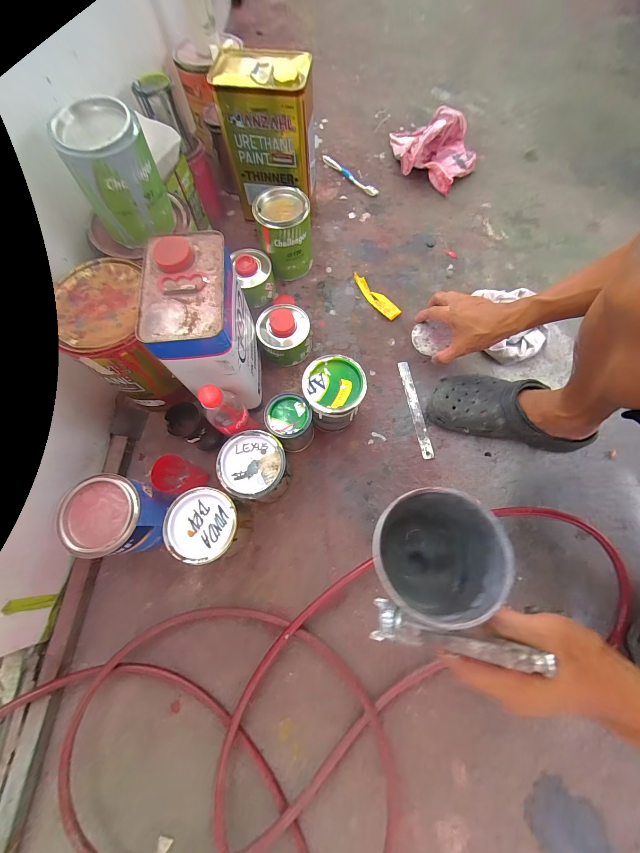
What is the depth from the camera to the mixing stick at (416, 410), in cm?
58.9
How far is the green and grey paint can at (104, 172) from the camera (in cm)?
44.9
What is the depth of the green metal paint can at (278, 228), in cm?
64.9
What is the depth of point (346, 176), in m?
0.786
